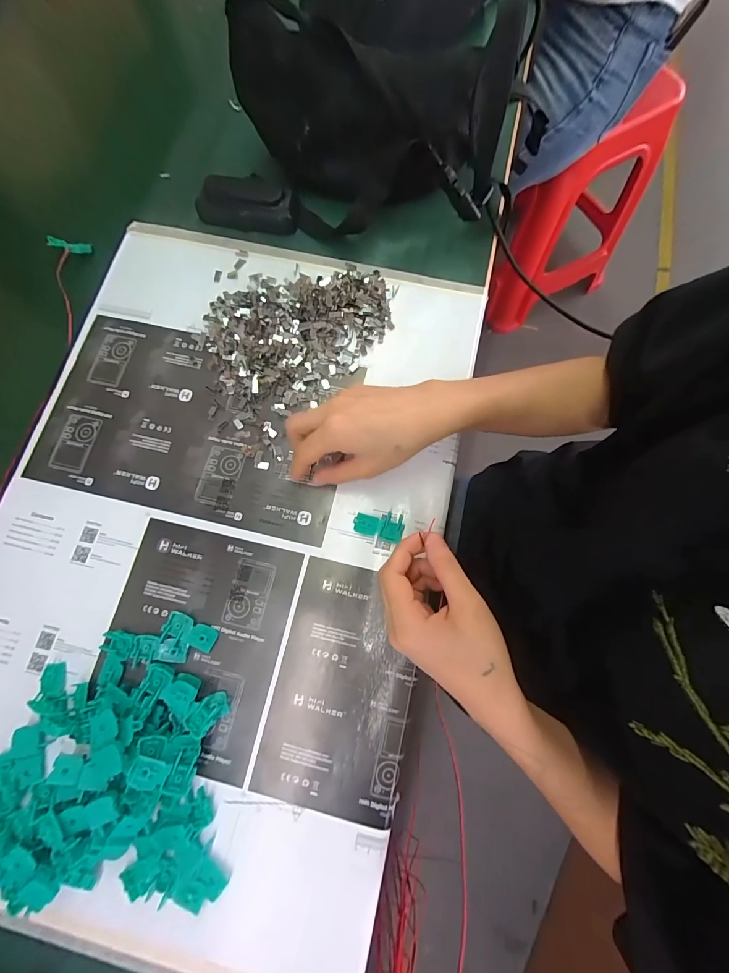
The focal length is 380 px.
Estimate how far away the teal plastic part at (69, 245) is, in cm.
42.0
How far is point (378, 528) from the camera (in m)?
0.329
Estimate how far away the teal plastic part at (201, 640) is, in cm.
31.2
